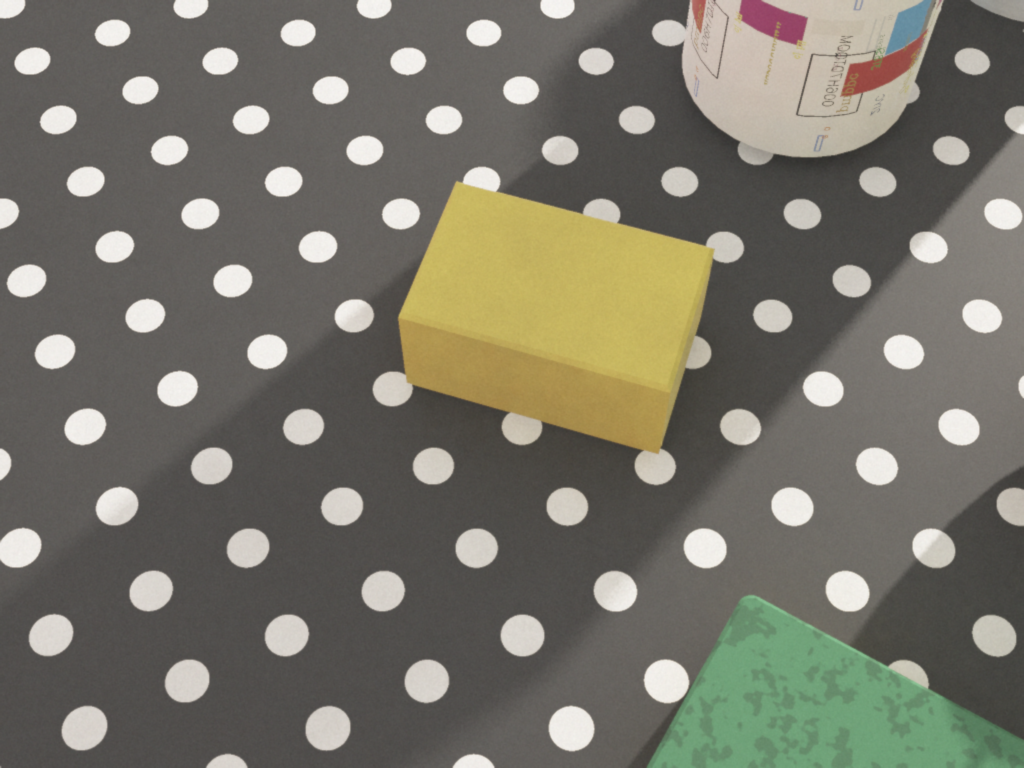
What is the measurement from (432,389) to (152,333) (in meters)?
0.076

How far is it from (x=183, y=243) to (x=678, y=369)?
14.3cm

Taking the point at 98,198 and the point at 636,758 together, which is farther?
the point at 98,198

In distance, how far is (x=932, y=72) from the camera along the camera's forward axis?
42.5cm

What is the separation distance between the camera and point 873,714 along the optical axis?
0.997ft

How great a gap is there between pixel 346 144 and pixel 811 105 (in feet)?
0.422

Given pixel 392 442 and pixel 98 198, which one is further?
pixel 98 198

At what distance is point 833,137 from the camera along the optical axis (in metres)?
0.396

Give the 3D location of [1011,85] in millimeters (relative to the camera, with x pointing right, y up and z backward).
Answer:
(144, 86, -423)

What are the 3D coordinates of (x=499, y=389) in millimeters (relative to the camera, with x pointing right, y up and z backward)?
(-3, -1, -360)

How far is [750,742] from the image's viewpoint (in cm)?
30.1

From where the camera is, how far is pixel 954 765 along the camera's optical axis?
0.299 metres

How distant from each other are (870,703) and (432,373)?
13.1cm

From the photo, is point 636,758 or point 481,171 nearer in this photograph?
point 636,758

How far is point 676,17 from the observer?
1.431 ft

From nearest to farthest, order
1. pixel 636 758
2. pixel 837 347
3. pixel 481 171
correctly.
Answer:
pixel 636 758 < pixel 837 347 < pixel 481 171

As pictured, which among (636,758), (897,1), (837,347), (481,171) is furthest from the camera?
(481,171)

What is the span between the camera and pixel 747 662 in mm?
310

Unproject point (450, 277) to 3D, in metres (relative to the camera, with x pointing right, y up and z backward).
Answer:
(-0.015, 0.025, -0.350)

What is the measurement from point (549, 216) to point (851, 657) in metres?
0.127

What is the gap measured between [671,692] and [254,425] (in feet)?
0.402

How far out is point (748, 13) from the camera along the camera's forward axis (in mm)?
367

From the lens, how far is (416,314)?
0.345 m
